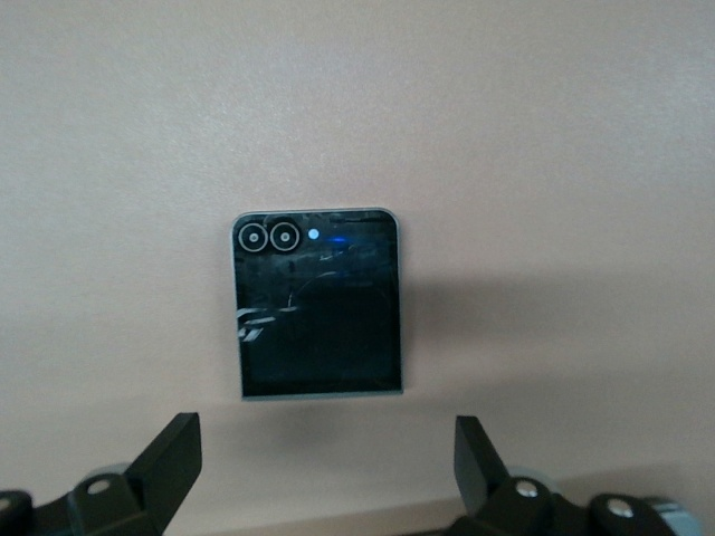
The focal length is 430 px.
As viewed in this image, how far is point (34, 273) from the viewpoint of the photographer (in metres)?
0.20

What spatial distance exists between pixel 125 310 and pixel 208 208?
0.06 meters

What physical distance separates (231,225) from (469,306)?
0.12 metres

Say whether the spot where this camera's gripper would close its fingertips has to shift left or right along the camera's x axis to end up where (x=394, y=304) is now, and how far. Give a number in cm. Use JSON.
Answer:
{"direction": "right", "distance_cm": 2.6}

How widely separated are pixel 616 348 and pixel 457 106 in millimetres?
137

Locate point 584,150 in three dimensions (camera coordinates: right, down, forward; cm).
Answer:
(10.3, -5.5, 19.6)

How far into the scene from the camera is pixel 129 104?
19.0 cm

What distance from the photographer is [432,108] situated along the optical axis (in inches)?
7.60

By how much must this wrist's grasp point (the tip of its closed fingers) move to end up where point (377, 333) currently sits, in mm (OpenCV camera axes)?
(18, -31, 30)

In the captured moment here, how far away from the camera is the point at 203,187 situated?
0.638ft

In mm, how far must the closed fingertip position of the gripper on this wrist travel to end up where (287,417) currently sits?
50

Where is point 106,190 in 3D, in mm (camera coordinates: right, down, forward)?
(-115, -36, 194)

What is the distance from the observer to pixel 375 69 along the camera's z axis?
191 mm

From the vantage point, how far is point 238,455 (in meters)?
0.21

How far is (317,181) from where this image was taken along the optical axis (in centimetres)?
19.5

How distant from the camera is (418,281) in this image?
7.92 inches

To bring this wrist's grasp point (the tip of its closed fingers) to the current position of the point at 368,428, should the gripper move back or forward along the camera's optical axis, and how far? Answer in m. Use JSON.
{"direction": "forward", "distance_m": 0.044}

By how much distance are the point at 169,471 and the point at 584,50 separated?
23.1 centimetres

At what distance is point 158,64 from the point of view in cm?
18.9

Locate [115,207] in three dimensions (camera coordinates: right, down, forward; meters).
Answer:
(-0.111, -0.028, 0.195)

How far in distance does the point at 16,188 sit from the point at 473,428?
0.22 metres

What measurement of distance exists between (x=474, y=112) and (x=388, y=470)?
17.4 centimetres
